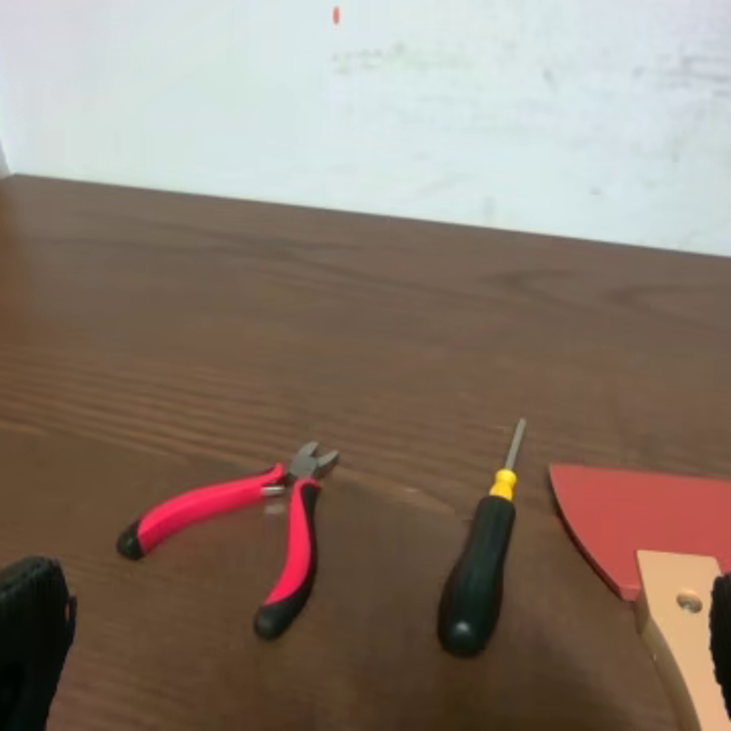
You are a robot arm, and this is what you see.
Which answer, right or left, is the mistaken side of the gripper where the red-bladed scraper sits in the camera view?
left
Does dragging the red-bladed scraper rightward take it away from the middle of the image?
yes
